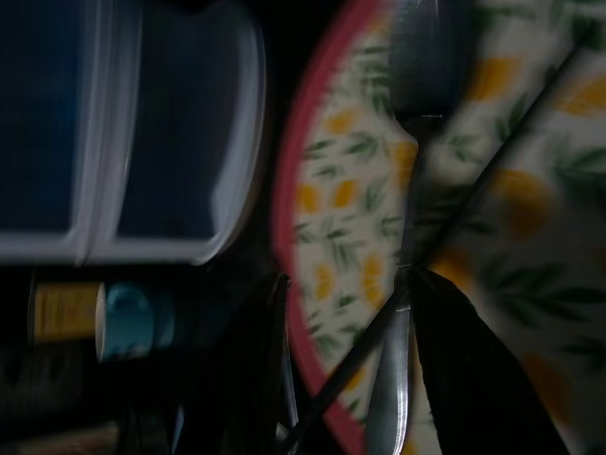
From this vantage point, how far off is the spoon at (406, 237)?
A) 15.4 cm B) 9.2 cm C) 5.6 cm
A)
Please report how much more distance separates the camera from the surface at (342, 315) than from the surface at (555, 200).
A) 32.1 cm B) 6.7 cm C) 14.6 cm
B)
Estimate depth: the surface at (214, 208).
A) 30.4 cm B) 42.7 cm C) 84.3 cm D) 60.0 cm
A)
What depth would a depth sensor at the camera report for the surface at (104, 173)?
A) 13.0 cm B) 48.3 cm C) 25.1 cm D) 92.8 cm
C)
